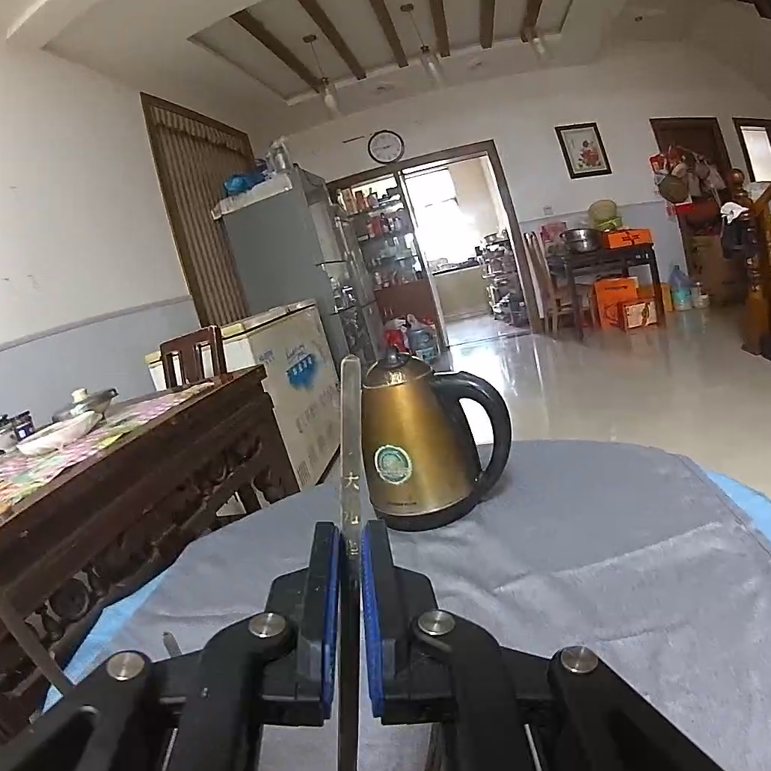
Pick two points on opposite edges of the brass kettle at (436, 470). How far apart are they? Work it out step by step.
Physical size ≈ 19.5 cm
Edges: (435, 373), (438, 526)
Apparent size = √((438 − 435)² + (526 − 373)²) = 153 px
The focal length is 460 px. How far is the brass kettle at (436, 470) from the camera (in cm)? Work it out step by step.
Depth = focal length × physical size / apparent size = 460 × 19.5 / 153 = 58.6 cm
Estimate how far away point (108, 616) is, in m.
0.533
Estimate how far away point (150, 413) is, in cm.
84.9
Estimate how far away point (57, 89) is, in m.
1.552
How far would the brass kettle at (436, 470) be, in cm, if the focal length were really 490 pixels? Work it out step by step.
Depth = focal length × physical size / apparent size = 490 × 19.5 / 153 = 62.5 cm
